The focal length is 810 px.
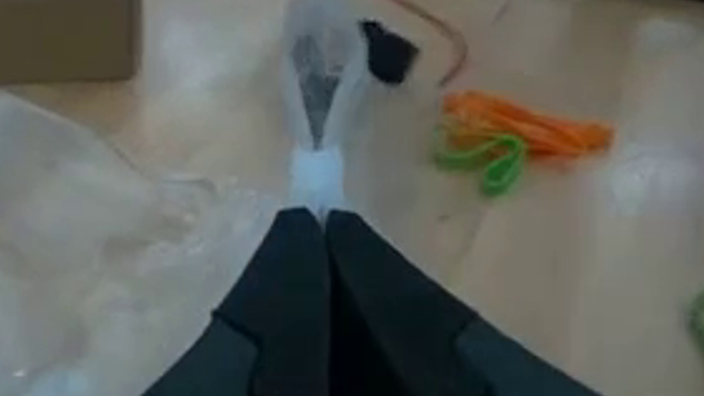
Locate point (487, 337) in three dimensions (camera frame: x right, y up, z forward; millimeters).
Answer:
(12, -12, 75)

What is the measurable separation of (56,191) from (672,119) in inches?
12.67

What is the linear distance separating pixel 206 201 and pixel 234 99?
3.60 inches

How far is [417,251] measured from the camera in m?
0.337

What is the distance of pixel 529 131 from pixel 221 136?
0.149 metres

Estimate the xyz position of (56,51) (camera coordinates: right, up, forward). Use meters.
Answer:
(-0.152, 0.075, 0.396)

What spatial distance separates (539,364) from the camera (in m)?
0.071

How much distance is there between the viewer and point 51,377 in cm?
25.8

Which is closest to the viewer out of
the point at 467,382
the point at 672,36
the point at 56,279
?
the point at 467,382

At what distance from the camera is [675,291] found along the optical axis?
13.31 inches

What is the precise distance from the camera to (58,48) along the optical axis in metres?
0.397

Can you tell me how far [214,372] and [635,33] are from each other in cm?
53.1

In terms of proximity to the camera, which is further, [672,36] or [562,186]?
[672,36]

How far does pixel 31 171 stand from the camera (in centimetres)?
30.3

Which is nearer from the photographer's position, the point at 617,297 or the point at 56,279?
the point at 56,279

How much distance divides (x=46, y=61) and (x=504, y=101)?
0.234 meters

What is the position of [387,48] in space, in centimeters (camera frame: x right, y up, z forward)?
(1.8, 8.0, 43.5)

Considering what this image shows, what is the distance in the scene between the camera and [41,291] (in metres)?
0.288

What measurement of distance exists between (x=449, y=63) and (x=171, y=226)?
219mm

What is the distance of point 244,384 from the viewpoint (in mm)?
64

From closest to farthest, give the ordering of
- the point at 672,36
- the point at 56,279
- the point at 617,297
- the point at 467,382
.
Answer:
the point at 467,382, the point at 56,279, the point at 617,297, the point at 672,36

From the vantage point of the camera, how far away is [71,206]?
31.8 centimetres
